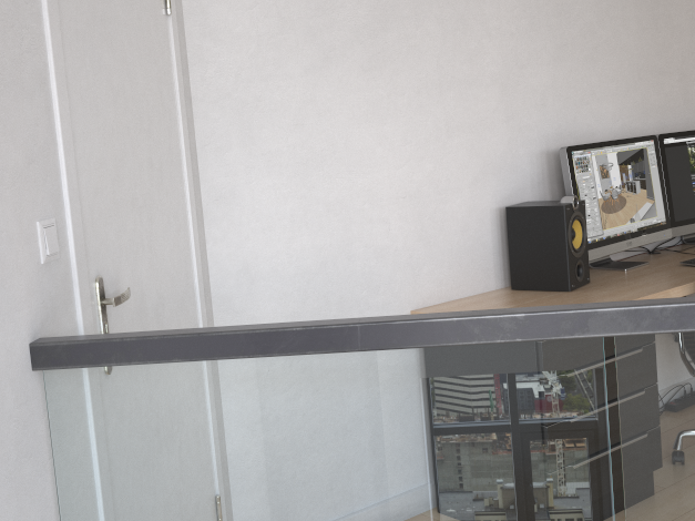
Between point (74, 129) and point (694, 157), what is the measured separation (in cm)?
329

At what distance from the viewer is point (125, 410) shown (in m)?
1.77

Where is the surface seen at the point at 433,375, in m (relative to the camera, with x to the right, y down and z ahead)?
(0.15, 0.20, 1.71)

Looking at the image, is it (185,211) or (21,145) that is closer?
(21,145)

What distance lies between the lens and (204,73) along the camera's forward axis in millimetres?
3007

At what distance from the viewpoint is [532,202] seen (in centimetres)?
390

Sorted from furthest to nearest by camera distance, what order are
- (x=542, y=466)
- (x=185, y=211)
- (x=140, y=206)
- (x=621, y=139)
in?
(x=621, y=139)
(x=185, y=211)
(x=140, y=206)
(x=542, y=466)

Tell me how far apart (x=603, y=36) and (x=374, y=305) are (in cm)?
170

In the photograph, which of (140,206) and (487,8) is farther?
(487,8)

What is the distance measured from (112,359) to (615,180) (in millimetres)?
2866

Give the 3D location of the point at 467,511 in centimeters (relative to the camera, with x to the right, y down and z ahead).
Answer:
(21, 44, 173)

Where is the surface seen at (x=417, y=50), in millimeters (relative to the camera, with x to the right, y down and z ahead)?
(255, -766, 3564)

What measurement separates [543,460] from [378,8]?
2137 millimetres

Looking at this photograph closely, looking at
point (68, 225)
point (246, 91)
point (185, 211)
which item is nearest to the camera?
point (68, 225)

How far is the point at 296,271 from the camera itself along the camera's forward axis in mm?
3268

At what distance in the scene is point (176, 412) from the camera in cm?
176

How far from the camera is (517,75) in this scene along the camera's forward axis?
3909mm

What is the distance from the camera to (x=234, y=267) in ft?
10.2

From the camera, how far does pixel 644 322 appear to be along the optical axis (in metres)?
1.64

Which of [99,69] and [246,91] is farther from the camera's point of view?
[246,91]

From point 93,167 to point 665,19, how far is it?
3.28m

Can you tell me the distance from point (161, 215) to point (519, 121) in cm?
184

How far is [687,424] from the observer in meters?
1.67
